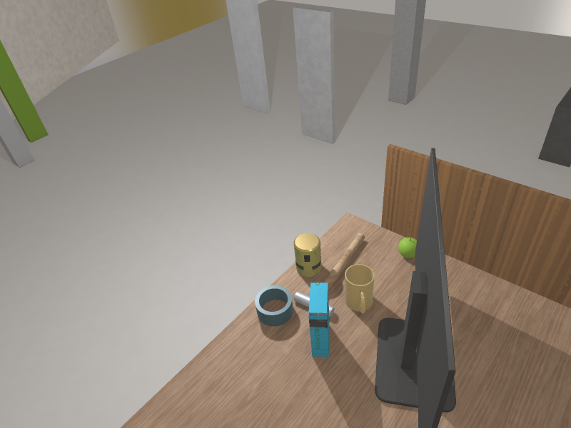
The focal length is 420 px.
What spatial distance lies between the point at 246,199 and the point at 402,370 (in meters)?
1.86

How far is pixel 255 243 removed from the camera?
7.802ft

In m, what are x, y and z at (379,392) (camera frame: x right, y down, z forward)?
(0.206, 0.393, 0.930)

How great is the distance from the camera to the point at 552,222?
1.25m

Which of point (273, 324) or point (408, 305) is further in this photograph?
point (273, 324)

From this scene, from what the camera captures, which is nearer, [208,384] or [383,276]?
[208,384]

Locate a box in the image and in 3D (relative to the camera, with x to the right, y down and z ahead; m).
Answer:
(319, 319), at (0.074, 0.230, 0.922)

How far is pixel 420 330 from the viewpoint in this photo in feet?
2.83

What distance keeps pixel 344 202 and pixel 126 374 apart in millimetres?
1503

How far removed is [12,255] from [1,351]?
70.7cm

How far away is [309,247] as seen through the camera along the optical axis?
1.15 m

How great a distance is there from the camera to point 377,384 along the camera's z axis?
945 mm

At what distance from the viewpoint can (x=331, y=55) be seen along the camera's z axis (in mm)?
2702

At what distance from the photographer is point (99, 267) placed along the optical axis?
2.34 meters

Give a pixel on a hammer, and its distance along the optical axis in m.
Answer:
(334, 272), 1.187 m

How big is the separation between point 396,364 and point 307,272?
0.35m

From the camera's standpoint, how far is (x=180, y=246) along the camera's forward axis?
2415 millimetres

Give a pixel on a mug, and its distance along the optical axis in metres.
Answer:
[359,292], 1.059 metres

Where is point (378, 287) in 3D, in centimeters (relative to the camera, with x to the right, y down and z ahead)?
(25.7, 20.2, 116.5)

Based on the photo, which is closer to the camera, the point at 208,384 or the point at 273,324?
the point at 208,384
